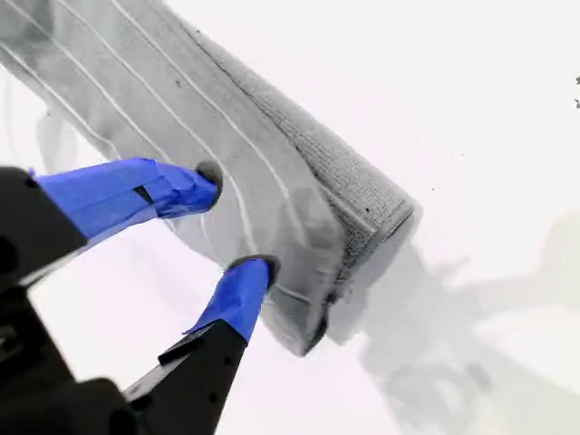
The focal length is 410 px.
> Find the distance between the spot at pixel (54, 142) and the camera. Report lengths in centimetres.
30.0 centimetres, roughly.
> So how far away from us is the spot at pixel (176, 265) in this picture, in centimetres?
It's about 27.4 centimetres away.
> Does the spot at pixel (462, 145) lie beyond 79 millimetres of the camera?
Yes
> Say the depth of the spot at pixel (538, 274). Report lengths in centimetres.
17.8 centimetres.
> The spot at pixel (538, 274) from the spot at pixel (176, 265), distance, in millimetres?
The distance is about 208 millimetres.
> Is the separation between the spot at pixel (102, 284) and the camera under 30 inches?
Yes
